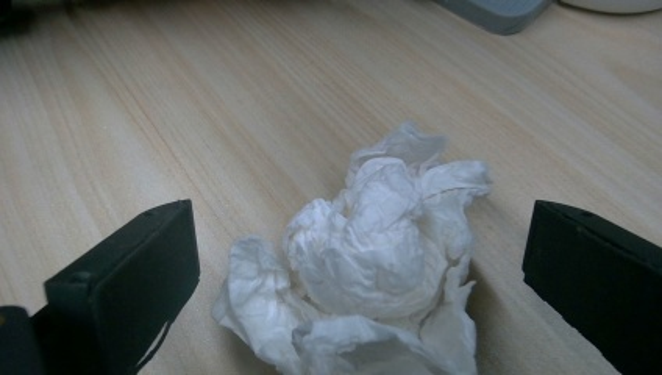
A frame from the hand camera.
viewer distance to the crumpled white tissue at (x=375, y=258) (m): 0.075
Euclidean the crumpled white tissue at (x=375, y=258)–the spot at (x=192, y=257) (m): 0.043
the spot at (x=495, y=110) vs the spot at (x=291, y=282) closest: spot at (x=291, y=282)
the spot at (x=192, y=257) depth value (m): 0.080
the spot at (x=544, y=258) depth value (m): 0.078
